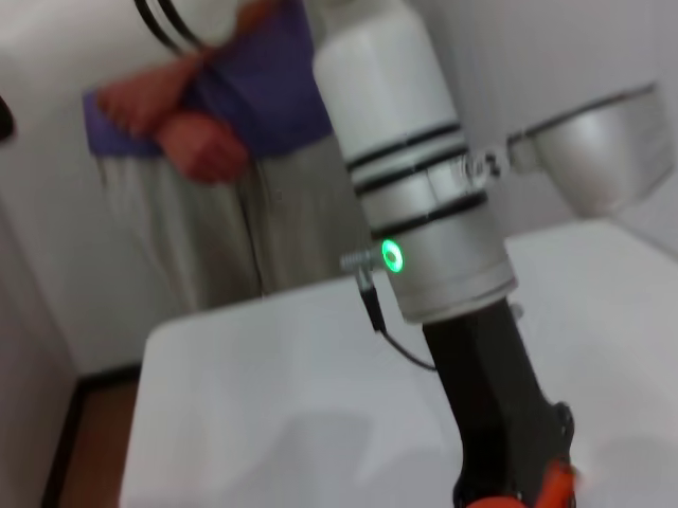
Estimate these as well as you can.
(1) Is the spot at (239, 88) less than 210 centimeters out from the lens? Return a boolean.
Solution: True
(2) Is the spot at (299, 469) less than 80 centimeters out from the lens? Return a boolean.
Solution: True
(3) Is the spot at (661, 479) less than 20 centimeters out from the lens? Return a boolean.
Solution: False
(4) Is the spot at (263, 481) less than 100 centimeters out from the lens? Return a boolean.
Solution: True
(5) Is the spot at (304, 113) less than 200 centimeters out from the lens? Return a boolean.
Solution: True
